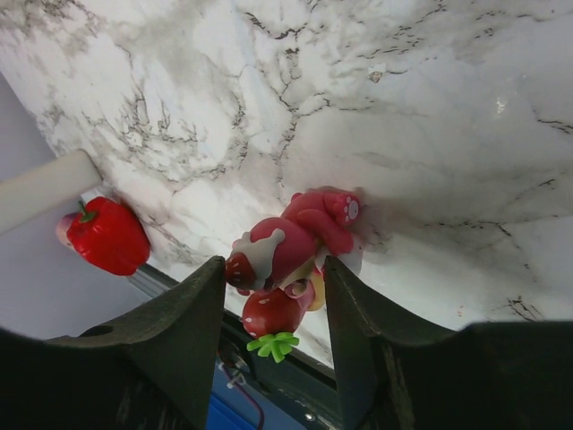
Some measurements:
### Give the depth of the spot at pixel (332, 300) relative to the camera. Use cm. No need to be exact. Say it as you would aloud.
twelve centimetres

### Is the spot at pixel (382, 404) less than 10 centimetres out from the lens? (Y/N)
Y

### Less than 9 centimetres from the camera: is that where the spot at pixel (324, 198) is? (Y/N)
N

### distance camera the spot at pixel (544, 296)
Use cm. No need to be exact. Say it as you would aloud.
twelve centimetres

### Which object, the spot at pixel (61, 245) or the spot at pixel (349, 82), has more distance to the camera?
the spot at pixel (61, 245)

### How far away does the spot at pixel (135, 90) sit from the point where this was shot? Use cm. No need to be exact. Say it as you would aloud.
twenty-four centimetres

